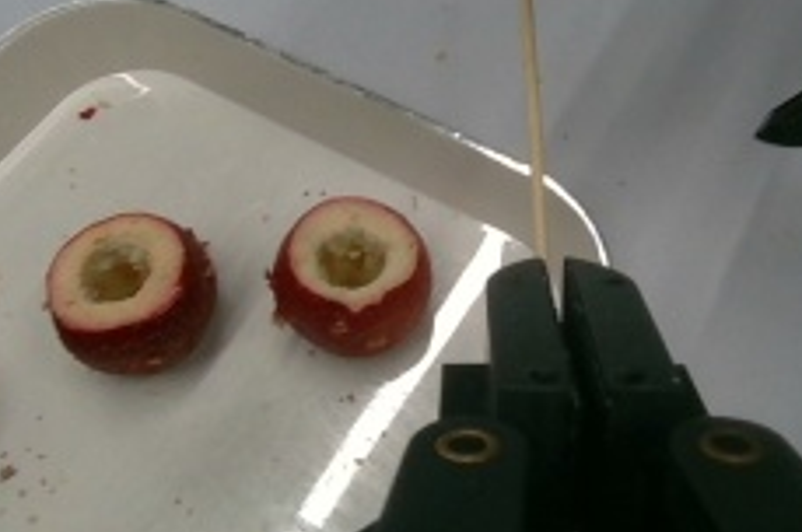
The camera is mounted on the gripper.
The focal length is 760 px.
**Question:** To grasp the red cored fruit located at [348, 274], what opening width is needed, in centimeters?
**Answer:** Roughly 3.0 centimetres.

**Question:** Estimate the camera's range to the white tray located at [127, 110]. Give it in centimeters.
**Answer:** Roughly 18.4 centimetres.

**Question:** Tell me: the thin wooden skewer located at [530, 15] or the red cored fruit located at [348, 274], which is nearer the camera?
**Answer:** The red cored fruit.

